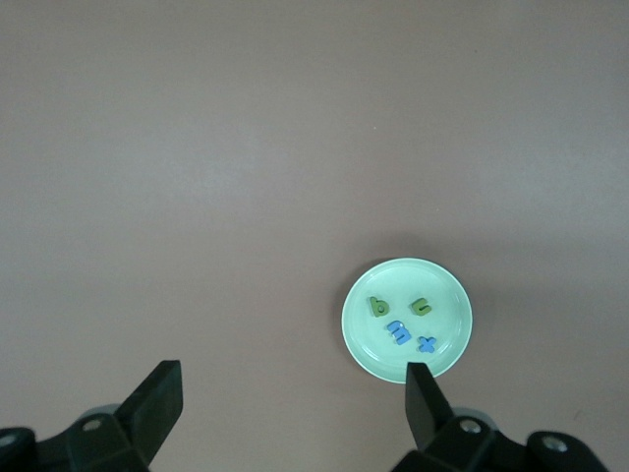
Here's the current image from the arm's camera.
Between the surface at 422,367 and the surface at 208,243, the object deeper in the scene is the surface at 208,243.
The distance of the surface at 215,161 from the surface at 409,55 is about 0.340 meters.
A straight line from the surface at 344,173 to the surface at 231,131 would be 0.189 meters long.
